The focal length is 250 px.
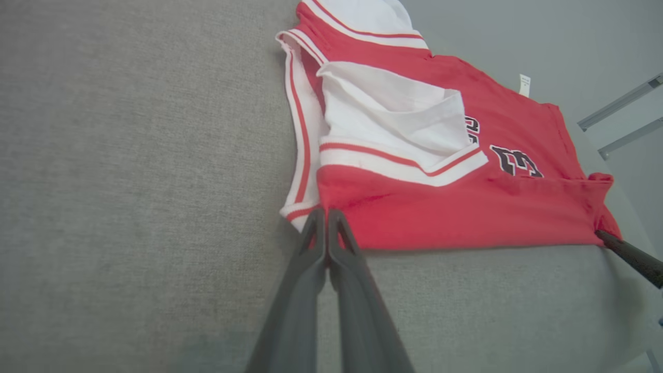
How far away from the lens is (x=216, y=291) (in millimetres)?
120

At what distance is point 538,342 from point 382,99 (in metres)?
0.238

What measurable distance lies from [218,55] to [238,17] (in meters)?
0.054

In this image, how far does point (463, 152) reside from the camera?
191mm

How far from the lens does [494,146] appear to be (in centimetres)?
25.7

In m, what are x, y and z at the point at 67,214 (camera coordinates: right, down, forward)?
(-0.115, 0.007, 0.105)

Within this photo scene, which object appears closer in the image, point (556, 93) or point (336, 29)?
point (336, 29)

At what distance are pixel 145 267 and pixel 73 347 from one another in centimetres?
3.8

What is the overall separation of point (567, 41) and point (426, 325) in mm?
946

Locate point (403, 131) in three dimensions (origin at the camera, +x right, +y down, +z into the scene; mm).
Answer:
(49, -45, 172)

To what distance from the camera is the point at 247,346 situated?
0.389 feet

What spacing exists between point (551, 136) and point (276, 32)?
369 mm

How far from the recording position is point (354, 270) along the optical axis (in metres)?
0.074

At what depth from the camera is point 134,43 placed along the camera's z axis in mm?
149

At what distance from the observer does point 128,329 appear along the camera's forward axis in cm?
10.2

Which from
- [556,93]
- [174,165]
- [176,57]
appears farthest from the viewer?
[556,93]

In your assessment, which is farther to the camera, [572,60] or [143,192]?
[572,60]

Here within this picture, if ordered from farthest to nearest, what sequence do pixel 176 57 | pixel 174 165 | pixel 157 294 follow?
pixel 176 57 > pixel 174 165 > pixel 157 294

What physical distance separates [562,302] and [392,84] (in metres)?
0.261

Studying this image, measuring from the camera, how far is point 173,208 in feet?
0.406

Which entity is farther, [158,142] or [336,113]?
[336,113]

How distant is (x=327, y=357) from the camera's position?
133 mm

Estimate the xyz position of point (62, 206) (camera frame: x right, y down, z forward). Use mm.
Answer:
(-117, 3, 105)
